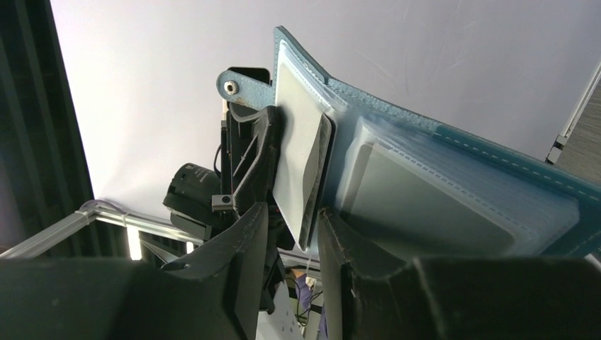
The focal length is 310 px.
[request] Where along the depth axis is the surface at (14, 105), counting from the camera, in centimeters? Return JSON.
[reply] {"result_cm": 156.6}
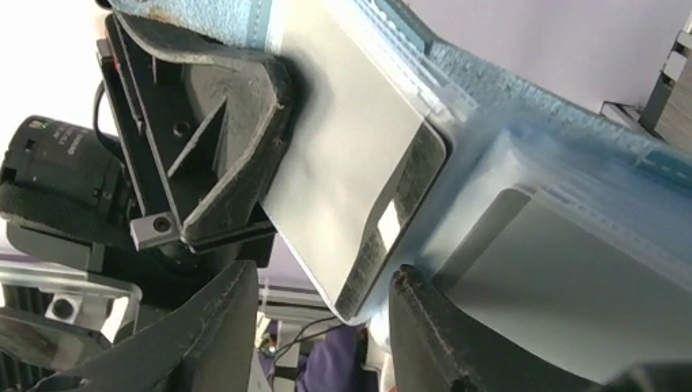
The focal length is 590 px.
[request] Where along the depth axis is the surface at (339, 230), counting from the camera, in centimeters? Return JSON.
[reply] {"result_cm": 15.7}
